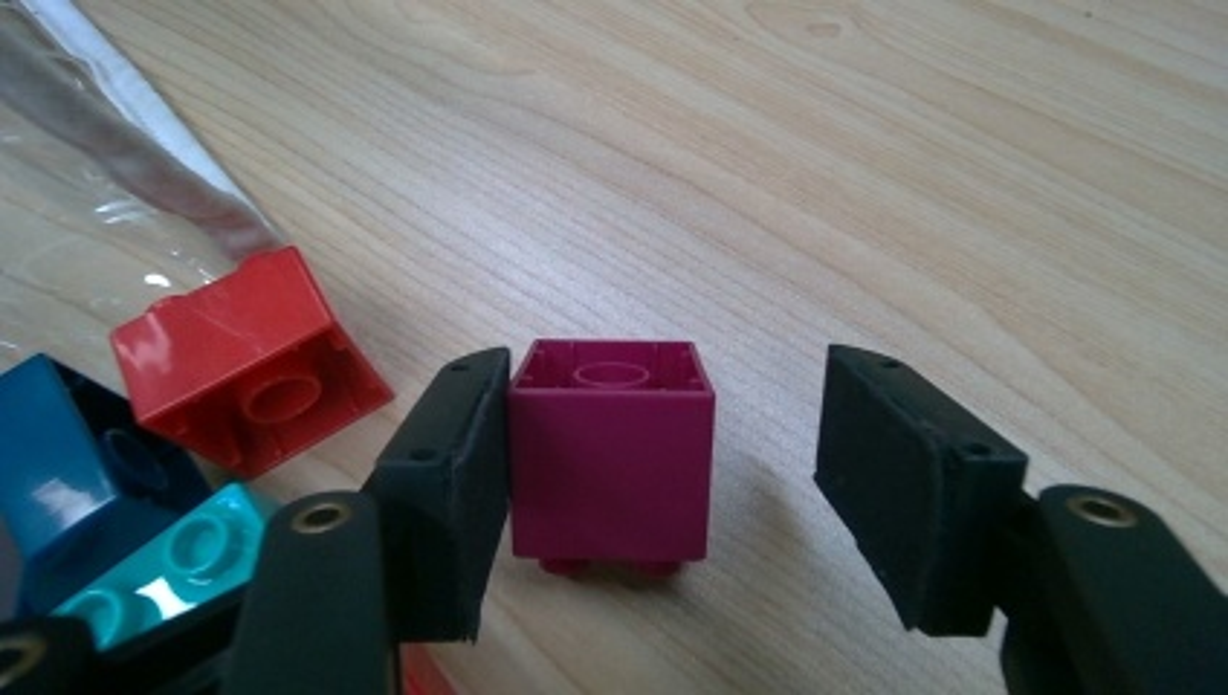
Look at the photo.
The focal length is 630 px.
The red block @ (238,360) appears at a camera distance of 10 centimeters.
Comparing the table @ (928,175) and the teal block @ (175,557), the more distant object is the table.
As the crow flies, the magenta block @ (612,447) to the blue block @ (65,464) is 8 centimeters.
